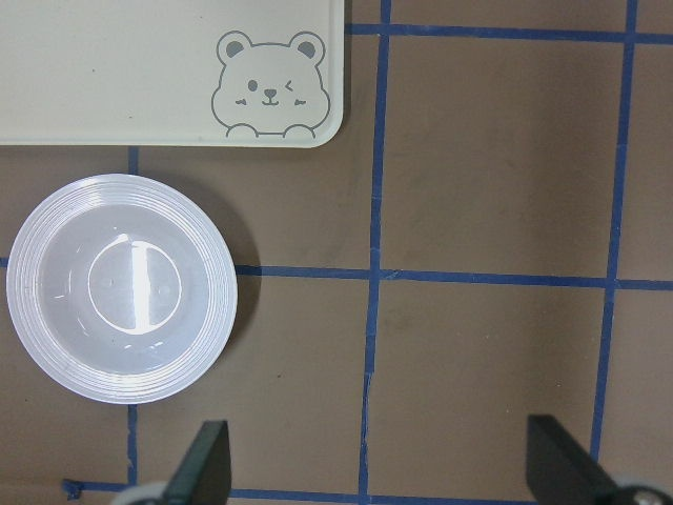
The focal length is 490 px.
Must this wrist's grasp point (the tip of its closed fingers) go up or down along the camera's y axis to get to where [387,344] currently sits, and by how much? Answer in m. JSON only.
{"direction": "down", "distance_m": 0.036}

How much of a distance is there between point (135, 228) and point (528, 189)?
38.8 centimetres

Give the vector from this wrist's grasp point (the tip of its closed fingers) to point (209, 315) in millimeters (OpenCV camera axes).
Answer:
(-138, 3, 318)

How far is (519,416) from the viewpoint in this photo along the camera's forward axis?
0.51 metres

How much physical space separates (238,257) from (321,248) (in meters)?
0.08

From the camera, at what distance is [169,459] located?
51.6 cm

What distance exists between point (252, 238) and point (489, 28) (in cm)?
30.6

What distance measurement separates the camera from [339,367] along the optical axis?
1.651 ft

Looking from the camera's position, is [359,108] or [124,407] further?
[124,407]

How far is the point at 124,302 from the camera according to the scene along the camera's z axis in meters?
0.49

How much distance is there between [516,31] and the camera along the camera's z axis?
0.47 m

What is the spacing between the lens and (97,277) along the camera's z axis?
491 mm

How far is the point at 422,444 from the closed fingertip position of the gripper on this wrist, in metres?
0.39

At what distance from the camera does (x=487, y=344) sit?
19.61 inches

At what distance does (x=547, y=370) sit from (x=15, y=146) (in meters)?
0.58

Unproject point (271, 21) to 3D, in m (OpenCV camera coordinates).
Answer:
(-0.064, -0.221, 0.468)

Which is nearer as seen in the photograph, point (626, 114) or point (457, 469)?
point (626, 114)

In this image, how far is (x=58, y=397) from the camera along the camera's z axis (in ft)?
1.68

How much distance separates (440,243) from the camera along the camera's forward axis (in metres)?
0.49

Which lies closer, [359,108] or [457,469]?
[359,108]

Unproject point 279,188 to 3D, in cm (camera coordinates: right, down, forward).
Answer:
(-5.9, -6.3, 48.7)

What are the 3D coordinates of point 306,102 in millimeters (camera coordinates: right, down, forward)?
(-31, -146, 475)

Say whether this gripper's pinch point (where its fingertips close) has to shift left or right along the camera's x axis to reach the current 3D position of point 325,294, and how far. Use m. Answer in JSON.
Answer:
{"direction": "left", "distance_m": 0.025}

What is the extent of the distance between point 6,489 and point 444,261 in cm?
52.8

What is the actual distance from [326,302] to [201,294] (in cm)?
12.4
